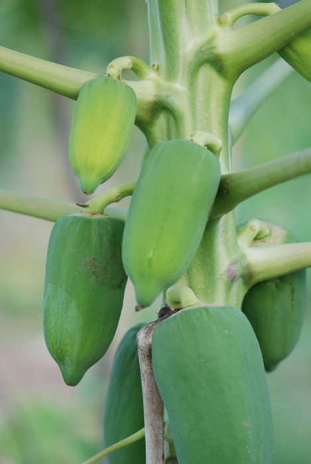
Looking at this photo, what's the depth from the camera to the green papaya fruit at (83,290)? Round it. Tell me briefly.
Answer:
Its depth is about 37 inches.
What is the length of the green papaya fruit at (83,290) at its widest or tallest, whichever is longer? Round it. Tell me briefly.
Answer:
I'd guess 6 inches.
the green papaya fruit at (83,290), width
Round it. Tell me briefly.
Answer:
That'd be about 3 inches.
